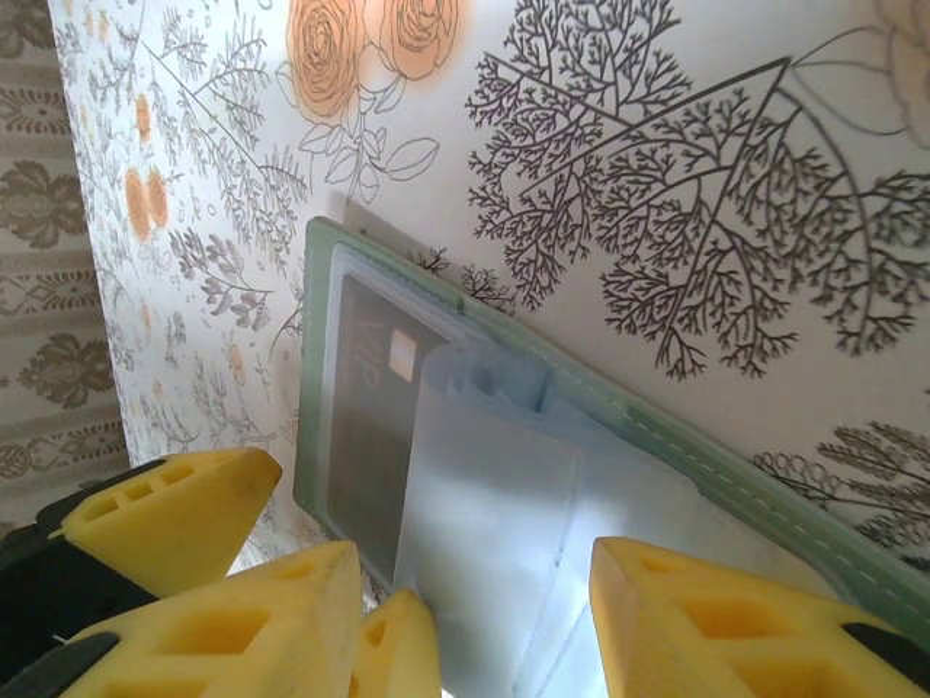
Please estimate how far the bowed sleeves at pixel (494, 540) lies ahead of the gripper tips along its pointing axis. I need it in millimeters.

about 17 mm

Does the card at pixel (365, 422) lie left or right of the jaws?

left

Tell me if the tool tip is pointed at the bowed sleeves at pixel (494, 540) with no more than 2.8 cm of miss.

yes

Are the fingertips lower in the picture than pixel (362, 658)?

no

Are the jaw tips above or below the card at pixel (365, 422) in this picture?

below

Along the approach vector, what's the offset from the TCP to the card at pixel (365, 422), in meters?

about 0.068 m

